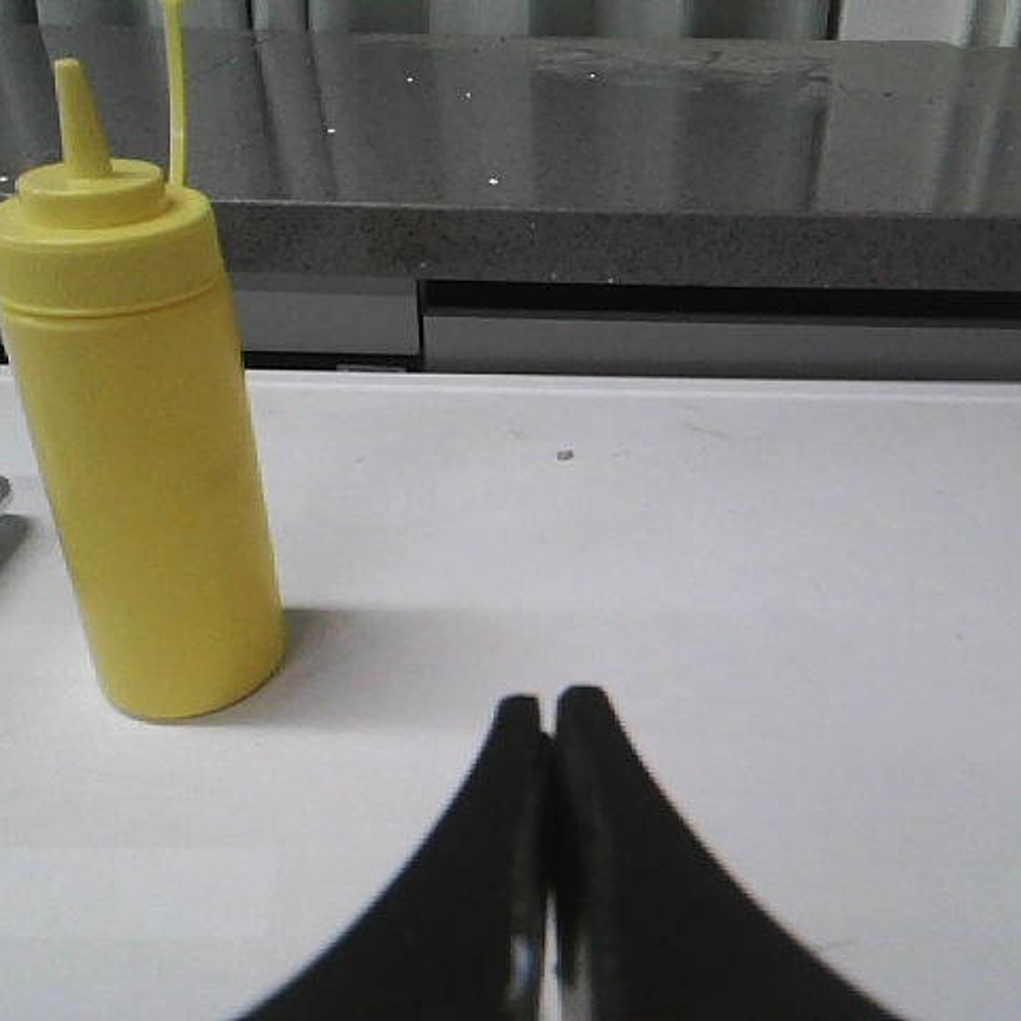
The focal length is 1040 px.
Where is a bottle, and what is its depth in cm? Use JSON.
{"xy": [111, 288], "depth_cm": 27.4}
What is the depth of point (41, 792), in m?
0.32
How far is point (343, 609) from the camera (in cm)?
40.0
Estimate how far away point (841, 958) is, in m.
0.27
